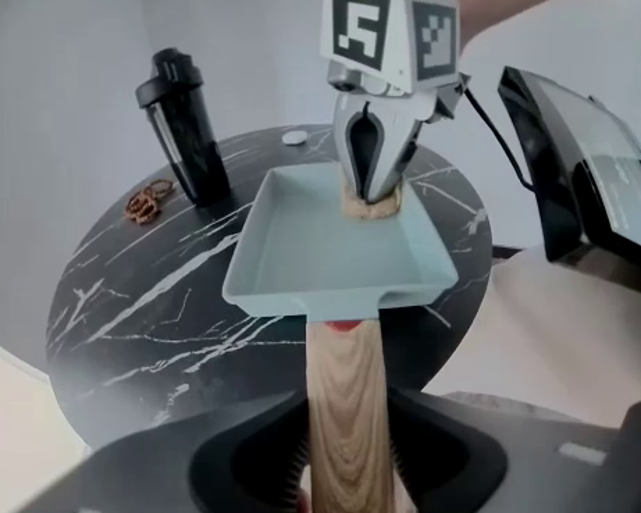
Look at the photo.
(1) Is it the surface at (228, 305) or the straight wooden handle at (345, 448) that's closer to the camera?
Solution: The straight wooden handle at (345, 448).
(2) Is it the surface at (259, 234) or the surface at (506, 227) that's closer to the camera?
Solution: The surface at (259, 234).
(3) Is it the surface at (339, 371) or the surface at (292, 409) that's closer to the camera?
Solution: The surface at (292, 409).
